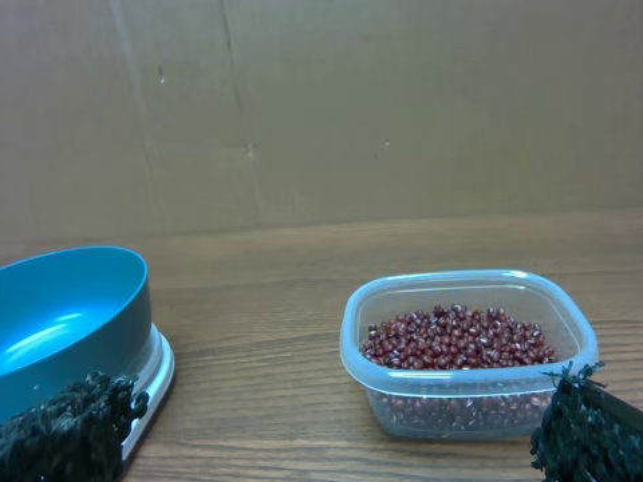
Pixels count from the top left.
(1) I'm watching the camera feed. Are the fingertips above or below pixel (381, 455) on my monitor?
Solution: Above
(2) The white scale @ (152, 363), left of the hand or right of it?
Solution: left
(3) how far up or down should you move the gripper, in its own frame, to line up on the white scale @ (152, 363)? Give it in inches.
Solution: down 6.3
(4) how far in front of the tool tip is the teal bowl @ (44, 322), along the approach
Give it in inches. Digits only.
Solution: 9.3
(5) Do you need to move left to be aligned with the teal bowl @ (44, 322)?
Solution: Yes
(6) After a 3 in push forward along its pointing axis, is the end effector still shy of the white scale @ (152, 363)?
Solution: Yes
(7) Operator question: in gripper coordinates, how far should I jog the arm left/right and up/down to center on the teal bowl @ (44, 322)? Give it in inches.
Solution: left 10.3, then down 5.9
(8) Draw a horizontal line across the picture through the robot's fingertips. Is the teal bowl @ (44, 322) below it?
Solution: No
